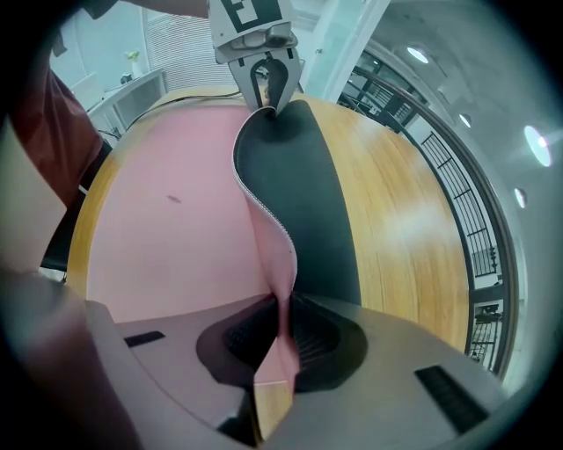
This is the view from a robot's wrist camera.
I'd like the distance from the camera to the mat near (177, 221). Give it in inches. roughly 5.1 inches
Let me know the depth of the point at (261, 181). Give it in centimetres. roughly 15.1 centimetres
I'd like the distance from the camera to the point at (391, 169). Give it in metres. roughly 0.258 metres
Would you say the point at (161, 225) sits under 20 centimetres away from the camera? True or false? true
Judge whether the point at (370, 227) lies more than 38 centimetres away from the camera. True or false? false
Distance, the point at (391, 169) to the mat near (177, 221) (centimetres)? roughly 42.9 centimetres
